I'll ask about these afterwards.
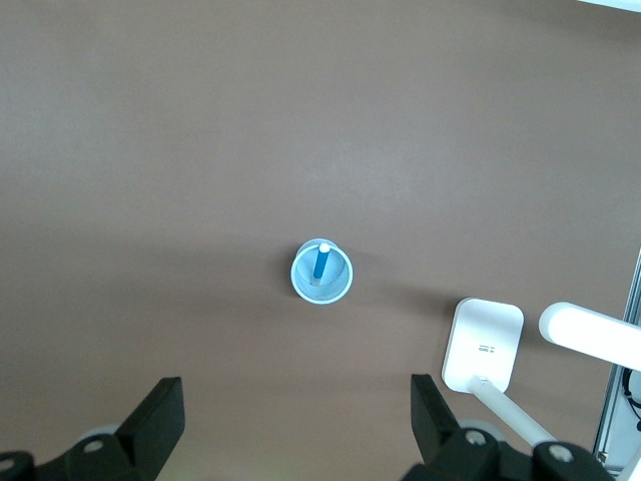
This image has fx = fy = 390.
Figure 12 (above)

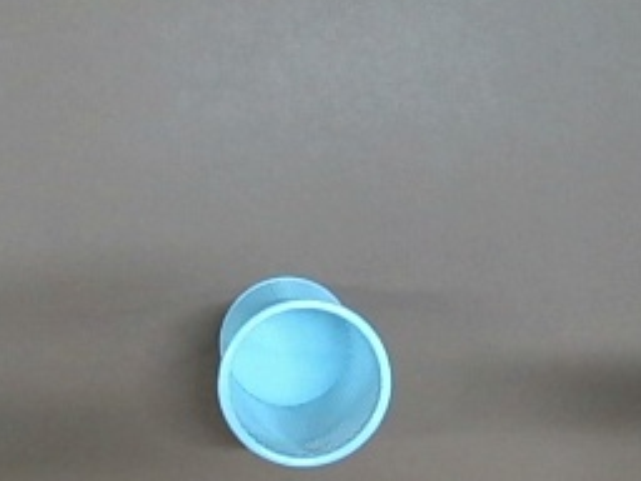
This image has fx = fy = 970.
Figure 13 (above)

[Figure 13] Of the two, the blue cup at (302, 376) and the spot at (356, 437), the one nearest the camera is the spot at (356, 437).
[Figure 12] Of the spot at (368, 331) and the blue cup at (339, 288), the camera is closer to the blue cup at (339, 288).
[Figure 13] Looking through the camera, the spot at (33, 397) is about 58.0 cm away.
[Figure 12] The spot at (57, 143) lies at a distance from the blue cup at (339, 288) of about 51.3 cm.
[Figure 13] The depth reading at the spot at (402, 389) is 60.6 cm.
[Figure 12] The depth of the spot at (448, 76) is 63.4 cm.
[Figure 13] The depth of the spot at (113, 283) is 57.9 cm.
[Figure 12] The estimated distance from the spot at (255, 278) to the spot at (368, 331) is 21.5 cm.
